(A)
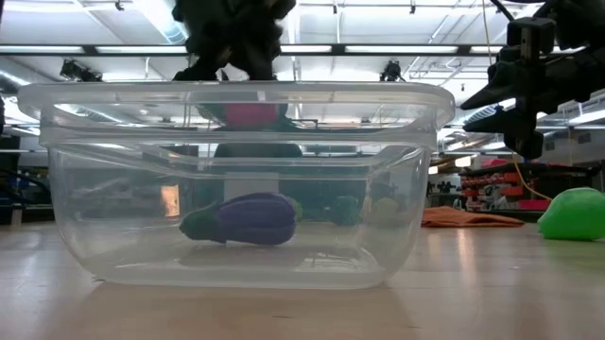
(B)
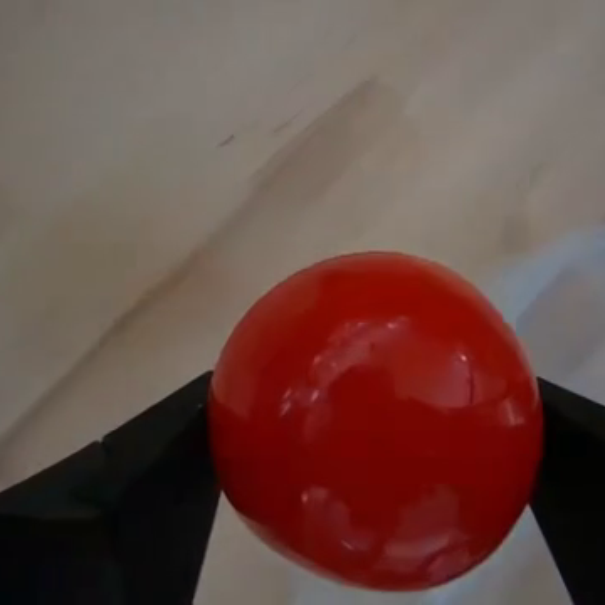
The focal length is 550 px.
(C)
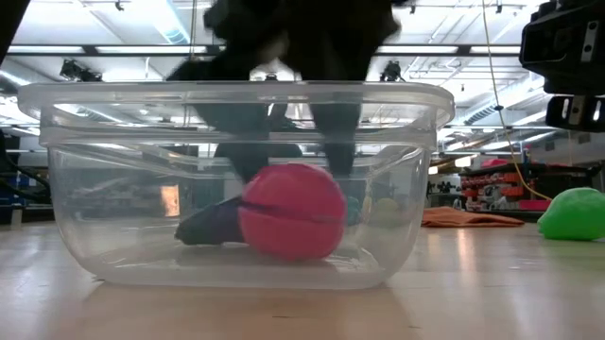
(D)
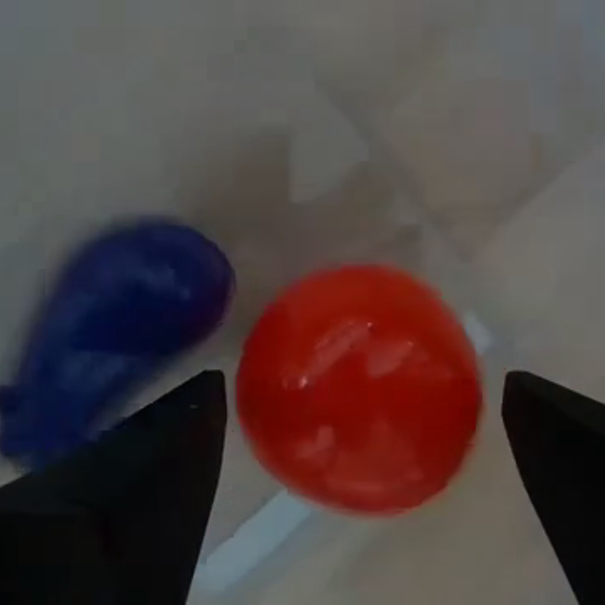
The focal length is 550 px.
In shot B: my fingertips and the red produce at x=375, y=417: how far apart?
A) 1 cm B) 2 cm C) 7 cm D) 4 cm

D) 4 cm

